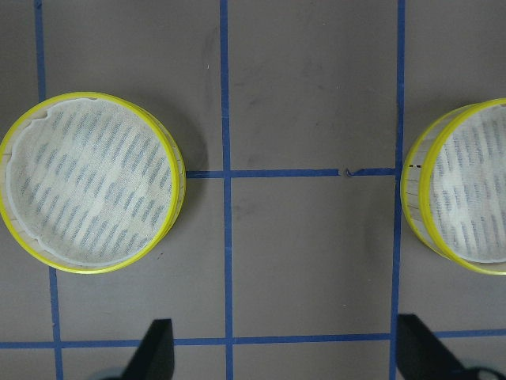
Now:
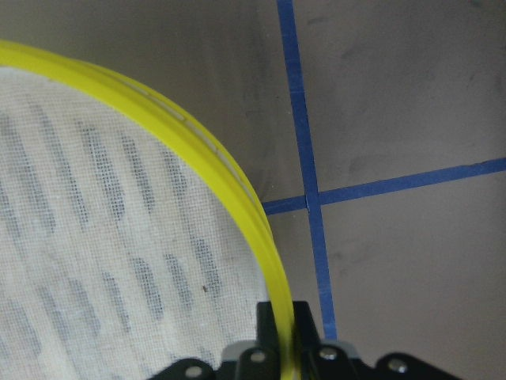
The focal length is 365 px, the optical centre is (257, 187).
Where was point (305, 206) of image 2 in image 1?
[222, 176]
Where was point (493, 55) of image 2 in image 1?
[329, 114]
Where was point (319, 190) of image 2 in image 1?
[231, 169]
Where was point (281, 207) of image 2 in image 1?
[209, 175]
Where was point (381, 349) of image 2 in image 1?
[257, 270]
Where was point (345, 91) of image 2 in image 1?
[250, 120]
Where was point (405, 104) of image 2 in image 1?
[280, 131]
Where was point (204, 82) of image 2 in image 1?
[180, 105]
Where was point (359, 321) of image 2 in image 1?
[245, 249]
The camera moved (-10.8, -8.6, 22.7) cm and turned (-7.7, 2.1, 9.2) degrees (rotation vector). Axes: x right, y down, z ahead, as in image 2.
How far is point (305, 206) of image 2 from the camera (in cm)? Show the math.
In image 1: (222, 176)
Lens distortion: small
Without the rotation = (222, 176) rotated by (7.7, -2.1, -9.2) degrees = (203, 133)
Disparity in x = 203 - 305 = -102 px
Pixels from centre = 203 - 257 = -54 px
Depth = (focal length * move right - pixels from centre * move ahead) / disparity = (365 * (-10.8) - (-54) * 22.7) / (-102) = (-3942 - (-1225.8)) / (-102) = -2716.2 / (-102) = 26.6 cm
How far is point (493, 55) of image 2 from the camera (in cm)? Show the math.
In image 1: (329, 114)
Lens distortion: small
Without the rotation = (329, 114) rotated by (7.7, -2.1, -9.2) degrees = (301, 52)
Disparity in x = 301 - 493 = -192 px
Pixels from centre = 301 - 257 = 44 px
Depth = (focal length * move right - pixels from centre * move ahead) / disparity = (365 * (-10.8) - 44 * 22.7) / (-192) = (-3942 - 998.8) / (-192) = -4940.8 / (-192) = 25.7 cm
